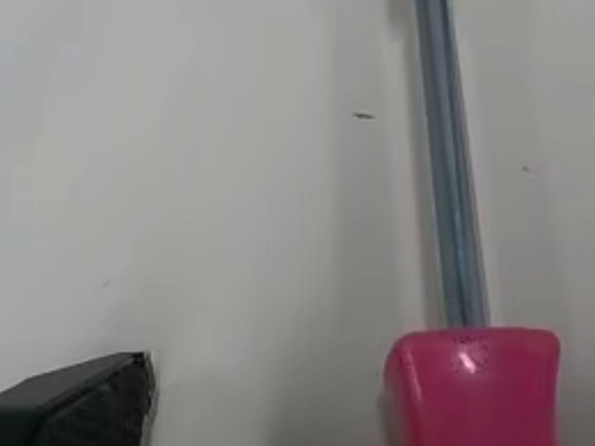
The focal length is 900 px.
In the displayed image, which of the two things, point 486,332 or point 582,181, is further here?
point 582,181

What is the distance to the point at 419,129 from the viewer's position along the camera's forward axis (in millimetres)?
118

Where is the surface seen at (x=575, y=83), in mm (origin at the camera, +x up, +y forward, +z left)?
(19, 119, -37)

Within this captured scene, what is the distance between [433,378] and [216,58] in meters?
0.059

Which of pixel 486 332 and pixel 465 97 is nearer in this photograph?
pixel 486 332

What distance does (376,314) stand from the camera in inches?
4.21

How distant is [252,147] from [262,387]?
0.104 ft

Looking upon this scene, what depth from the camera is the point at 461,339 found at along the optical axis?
0.285 feet

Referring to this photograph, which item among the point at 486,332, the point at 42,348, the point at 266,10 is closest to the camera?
the point at 486,332

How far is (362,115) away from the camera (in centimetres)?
11.9

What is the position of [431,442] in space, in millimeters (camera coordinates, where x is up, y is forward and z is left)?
(-20, 83, -12)

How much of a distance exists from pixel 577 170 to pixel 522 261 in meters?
0.015

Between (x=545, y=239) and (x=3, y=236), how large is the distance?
0.217ft

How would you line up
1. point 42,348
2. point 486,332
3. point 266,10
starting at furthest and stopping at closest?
1. point 266,10
2. point 42,348
3. point 486,332

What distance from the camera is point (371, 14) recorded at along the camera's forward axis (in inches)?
5.01

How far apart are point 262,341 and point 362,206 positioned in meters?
0.021

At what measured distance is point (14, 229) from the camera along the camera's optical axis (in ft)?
0.376

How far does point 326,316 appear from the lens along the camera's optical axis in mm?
107

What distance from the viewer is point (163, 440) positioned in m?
0.102

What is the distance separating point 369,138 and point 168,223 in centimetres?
2.8

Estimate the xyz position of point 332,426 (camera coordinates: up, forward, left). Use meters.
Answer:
(-0.023, 0.101, -0.004)

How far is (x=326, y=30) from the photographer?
12.6cm

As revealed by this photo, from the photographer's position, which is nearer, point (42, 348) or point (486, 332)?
point (486, 332)
